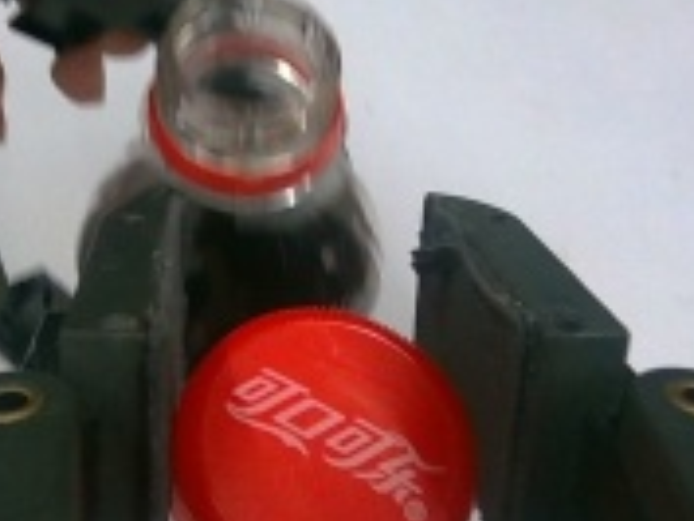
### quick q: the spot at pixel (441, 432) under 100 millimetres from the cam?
yes

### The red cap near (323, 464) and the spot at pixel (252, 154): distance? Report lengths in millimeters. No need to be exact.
~63 millimetres

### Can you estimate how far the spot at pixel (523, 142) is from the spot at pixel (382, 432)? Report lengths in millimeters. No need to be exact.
~342 millimetres

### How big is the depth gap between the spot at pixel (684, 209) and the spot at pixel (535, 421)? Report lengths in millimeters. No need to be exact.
~324 millimetres

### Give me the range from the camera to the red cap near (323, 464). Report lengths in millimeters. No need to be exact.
~71 millimetres

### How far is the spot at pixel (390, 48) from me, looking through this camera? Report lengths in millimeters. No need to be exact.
~416 millimetres

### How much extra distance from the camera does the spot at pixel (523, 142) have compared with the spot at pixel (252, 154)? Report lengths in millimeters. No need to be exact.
~276 millimetres

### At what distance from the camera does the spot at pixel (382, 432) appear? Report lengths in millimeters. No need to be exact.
~73 millimetres

